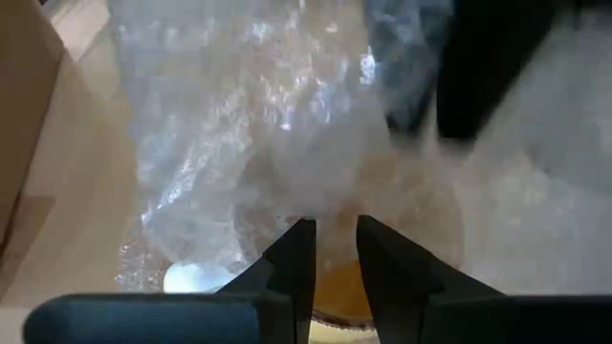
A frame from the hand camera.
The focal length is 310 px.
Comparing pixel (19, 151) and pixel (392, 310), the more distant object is pixel (19, 151).
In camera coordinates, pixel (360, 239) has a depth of 97 mm.
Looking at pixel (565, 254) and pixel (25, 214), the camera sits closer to pixel (25, 214).
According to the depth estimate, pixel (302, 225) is 95 mm from the camera.
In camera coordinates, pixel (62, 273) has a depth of 188 mm.
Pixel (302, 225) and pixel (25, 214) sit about 219 mm from each other.
